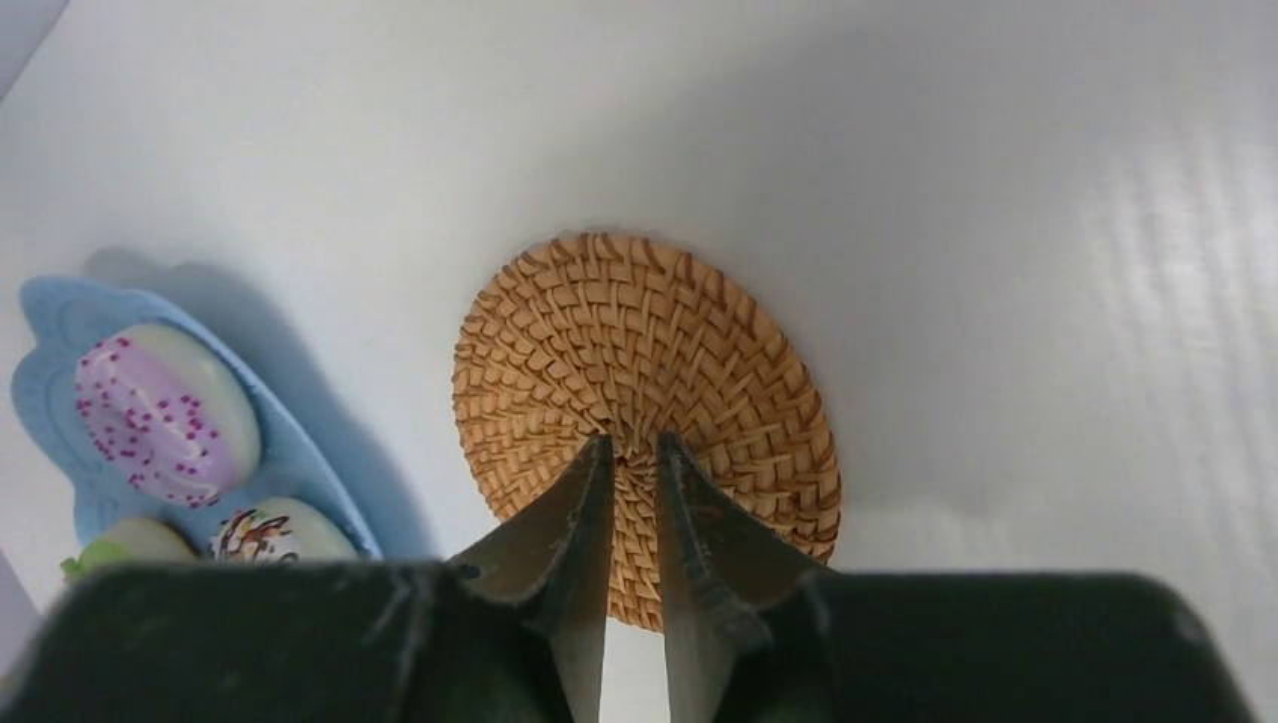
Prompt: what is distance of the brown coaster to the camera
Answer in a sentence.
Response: The brown coaster sits 5.9 inches from the camera.

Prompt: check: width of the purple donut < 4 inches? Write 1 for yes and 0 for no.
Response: 1

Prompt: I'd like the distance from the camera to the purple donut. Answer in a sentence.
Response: The estimated depth of the purple donut from the camera is 8.4 inches.

